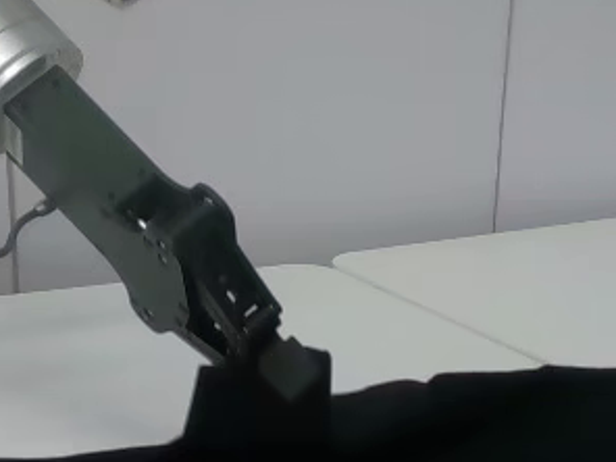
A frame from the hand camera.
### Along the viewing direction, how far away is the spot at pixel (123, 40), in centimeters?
86.3 centimeters.

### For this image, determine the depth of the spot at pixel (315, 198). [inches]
37.9 inches.

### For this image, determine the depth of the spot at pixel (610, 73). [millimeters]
1062 millimeters.

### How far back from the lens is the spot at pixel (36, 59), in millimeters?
506 millimeters.

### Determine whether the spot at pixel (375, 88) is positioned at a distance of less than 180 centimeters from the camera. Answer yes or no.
Yes.

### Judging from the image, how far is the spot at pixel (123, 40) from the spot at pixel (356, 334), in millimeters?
271 millimeters.

